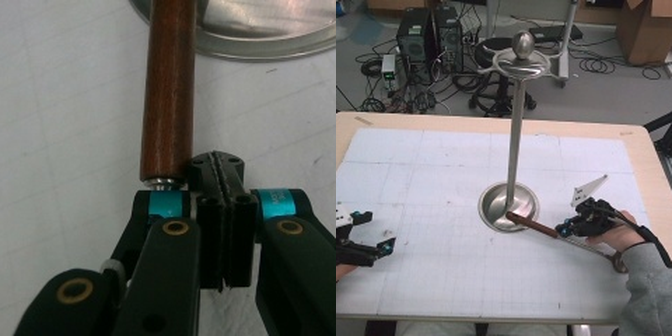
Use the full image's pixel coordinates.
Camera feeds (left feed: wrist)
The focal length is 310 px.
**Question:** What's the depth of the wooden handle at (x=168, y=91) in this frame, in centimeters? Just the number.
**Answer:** 10.2

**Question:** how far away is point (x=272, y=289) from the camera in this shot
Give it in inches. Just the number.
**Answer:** 2.6

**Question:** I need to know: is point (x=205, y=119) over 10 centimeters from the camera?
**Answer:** Yes

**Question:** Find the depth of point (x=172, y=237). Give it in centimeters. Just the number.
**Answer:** 6.7

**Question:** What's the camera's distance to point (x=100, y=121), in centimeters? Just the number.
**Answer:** 13.5

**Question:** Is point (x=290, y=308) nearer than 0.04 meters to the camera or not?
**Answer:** No

